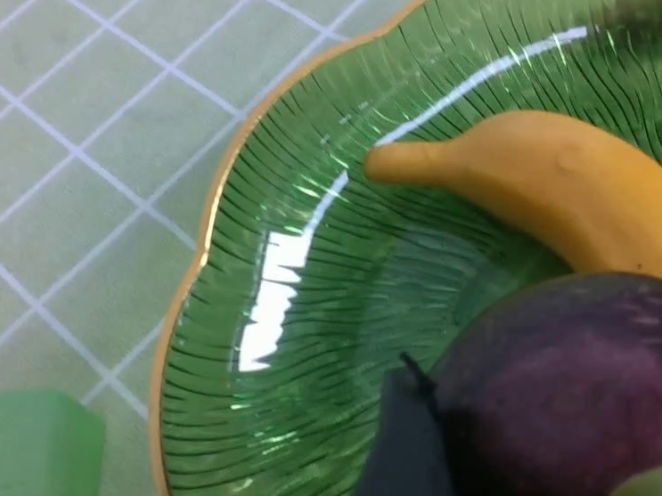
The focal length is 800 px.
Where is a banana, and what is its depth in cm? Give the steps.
Location: (561, 179)
Edge pixels: (560, 255), (613, 135)
Apparent size = √((613 - 560)² + (255 - 135)²) = 131 px
Real size ≈ 3.2 cm
Depth = focal length × real size / apparent size = 800 × 3.2 / 131 = 19.5 cm
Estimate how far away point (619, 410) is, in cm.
9.4
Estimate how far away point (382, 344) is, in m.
0.228
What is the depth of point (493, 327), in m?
0.115
